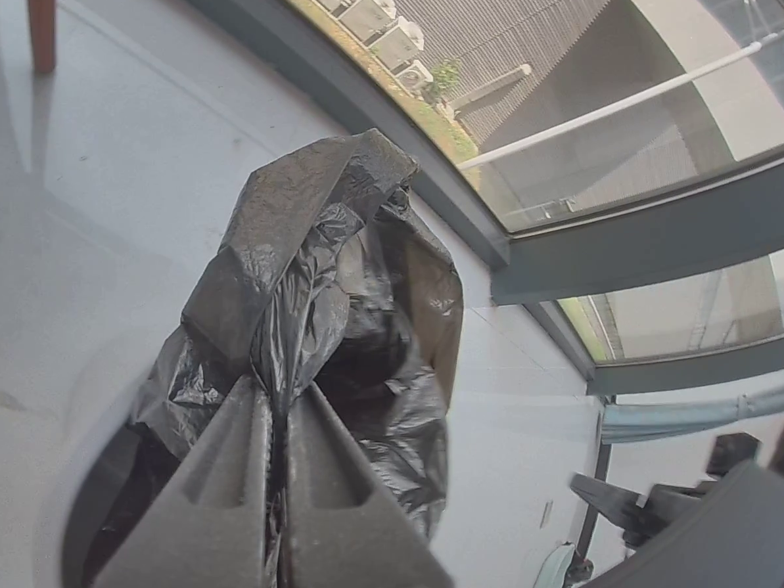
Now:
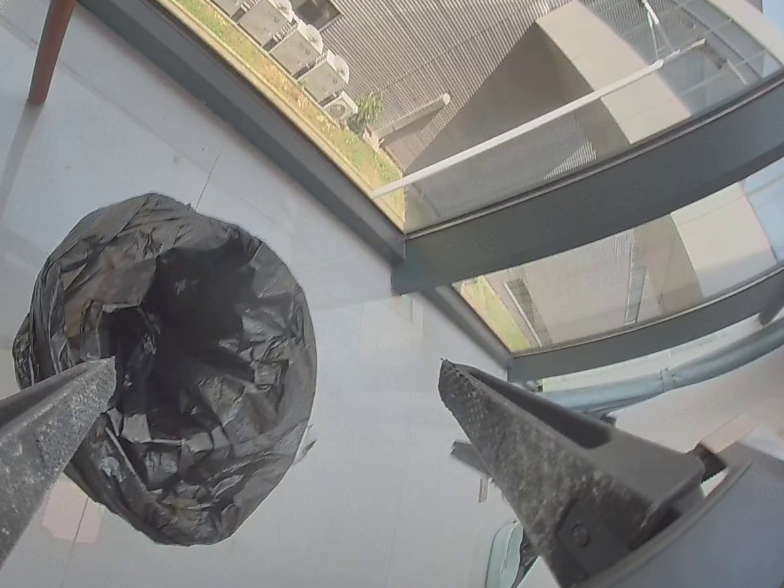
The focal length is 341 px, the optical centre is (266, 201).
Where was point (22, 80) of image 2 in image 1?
[30, 43]
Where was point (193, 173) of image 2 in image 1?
[259, 160]
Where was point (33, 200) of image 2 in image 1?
[38, 204]
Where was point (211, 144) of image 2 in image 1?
[284, 119]
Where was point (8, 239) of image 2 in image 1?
[4, 259]
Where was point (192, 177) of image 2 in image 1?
[258, 164]
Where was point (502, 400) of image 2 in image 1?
on the gripper
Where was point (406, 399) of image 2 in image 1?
[490, 428]
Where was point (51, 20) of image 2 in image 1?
out of view
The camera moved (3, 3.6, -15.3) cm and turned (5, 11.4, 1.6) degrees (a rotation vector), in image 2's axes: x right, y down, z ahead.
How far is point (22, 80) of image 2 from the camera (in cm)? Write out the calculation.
Match in image 1: (30, 43)
Lens distortion: too large to triangulate
Depth ≈ 43.1 cm
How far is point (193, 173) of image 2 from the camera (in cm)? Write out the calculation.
Match in image 1: (259, 160)
Lens distortion: small
Without the rotation = (259, 160) rotated by (-5, -11.4, -1.6) degrees = (189, 191)
Shift in y = 191 - 173 = 18 px
Pixels from centre = 191 - 201 = -10 px
Depth = (focal length × move down - pixels from centre × move ahead) / shift = (341 × 3.6 - (-10) × (-15.3)) / 18 = (1227.6 - 153) / 18 = 1074.6 / 18 = 59.7 cm
